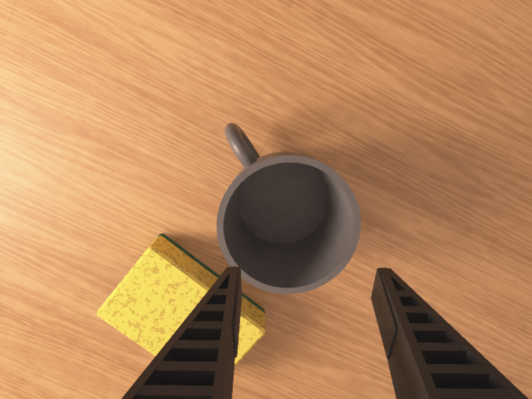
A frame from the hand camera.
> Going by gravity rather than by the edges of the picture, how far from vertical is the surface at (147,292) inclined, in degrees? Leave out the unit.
90
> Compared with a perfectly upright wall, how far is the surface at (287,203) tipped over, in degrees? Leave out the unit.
90
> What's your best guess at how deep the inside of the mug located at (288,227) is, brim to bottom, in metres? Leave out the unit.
0.072
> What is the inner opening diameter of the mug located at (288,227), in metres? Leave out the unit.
0.082
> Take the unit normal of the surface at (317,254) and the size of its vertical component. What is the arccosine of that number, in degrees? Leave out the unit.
85
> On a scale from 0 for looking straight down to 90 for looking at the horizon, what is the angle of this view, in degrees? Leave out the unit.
13
